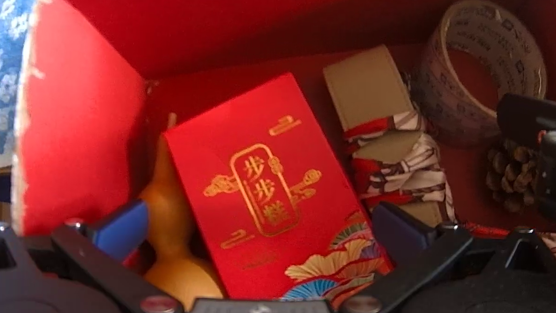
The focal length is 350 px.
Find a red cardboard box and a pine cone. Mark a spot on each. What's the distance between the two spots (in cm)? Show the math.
Red cardboard box: pixel (281, 220), depth ≈ 17.2 cm
Pine cone: pixel (512, 163), depth ≈ 17.6 cm
Difference in the image plane ≈ 14.7 cm
Depth difference = 17.6 - 17.2 = 0.4 cm
Distance = sqrt(difference in the image plane^2 + depth difference^2) = sqrt(14.7^2 + 0.4^2) = 14.7 cm
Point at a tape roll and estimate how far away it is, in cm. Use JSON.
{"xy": [481, 28], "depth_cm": 20.4}
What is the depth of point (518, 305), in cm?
4.9
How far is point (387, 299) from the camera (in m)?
0.060
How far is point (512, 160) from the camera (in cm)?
17.7
